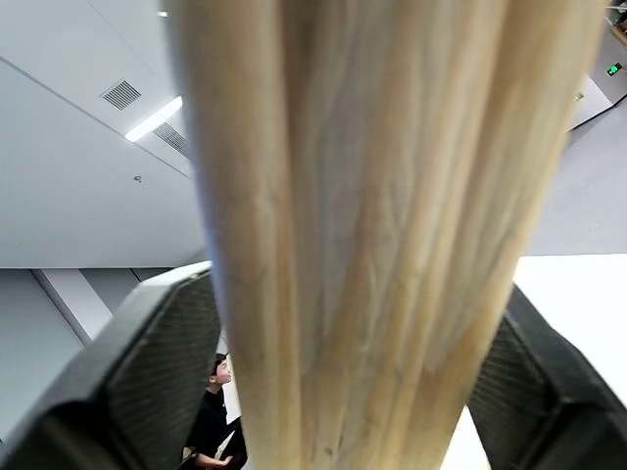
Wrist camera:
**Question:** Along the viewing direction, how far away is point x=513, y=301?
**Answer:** Approx. 6.8 cm.

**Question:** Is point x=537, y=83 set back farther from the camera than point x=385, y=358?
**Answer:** Nope.

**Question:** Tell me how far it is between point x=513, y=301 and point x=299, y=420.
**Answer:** Approx. 5.8 cm.

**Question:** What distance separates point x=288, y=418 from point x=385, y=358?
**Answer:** Approx. 3.0 cm.

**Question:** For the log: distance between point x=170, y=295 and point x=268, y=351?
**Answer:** Approx. 2.5 cm.

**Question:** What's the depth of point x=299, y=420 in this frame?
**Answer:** Approx. 7.4 cm.

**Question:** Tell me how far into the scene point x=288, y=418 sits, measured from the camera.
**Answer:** Approx. 7.3 cm.

